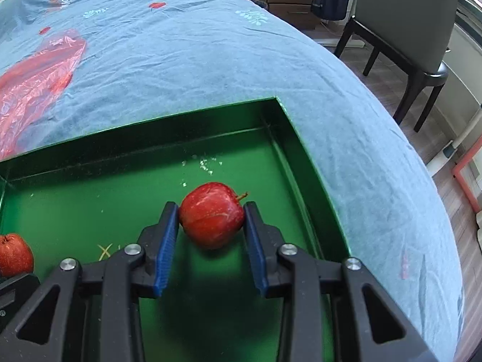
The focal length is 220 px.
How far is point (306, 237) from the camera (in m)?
0.129
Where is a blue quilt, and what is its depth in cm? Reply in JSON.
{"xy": [180, 45], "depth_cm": 27.5}
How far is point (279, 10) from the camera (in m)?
1.228
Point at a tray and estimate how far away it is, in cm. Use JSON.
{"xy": [292, 132], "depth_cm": 14.5}
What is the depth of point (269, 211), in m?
0.143
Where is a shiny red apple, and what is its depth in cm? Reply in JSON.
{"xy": [212, 220], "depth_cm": 10.2}
